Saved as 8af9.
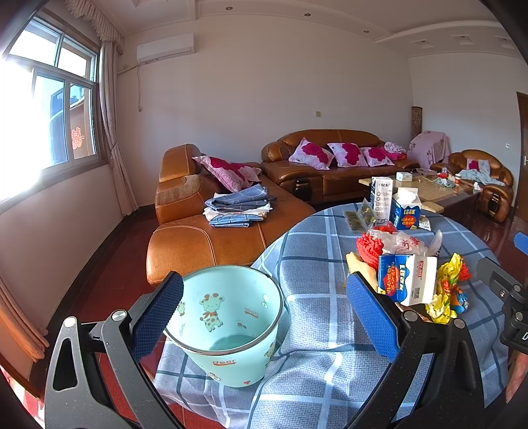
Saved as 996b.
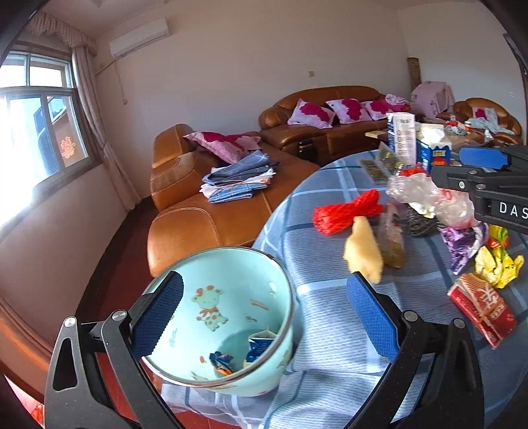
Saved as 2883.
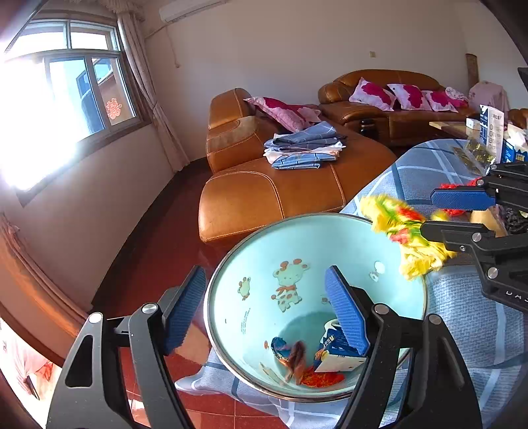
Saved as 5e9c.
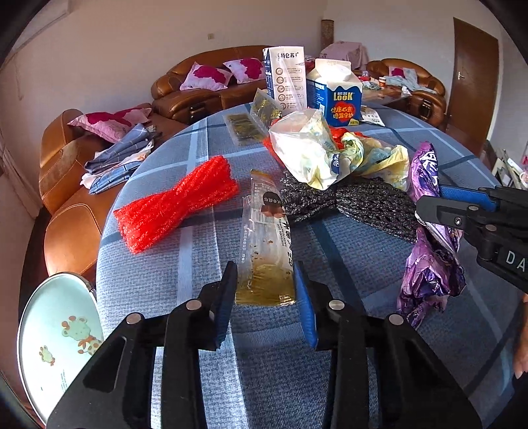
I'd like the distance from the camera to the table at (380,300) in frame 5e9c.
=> 0.11 m
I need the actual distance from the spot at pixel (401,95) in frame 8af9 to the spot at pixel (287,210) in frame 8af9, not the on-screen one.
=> 4.03 m
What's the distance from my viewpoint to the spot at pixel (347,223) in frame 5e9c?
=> 0.15 m
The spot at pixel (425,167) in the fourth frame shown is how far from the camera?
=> 0.11 m
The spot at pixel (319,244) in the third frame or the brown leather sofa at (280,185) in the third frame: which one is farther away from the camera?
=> the brown leather sofa at (280,185) in the third frame
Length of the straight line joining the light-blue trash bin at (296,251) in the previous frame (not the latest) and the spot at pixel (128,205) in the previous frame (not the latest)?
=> 1.71 m
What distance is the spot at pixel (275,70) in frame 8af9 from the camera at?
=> 2.34 m
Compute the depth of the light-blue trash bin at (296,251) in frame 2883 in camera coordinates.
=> 0.29 m
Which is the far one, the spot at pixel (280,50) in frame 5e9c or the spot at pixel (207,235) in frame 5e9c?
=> the spot at pixel (280,50) in frame 5e9c
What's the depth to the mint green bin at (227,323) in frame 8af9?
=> 0.46 m
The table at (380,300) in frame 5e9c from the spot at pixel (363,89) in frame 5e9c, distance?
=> 1.64 m
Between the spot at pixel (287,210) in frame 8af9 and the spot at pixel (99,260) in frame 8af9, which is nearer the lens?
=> the spot at pixel (287,210) in frame 8af9
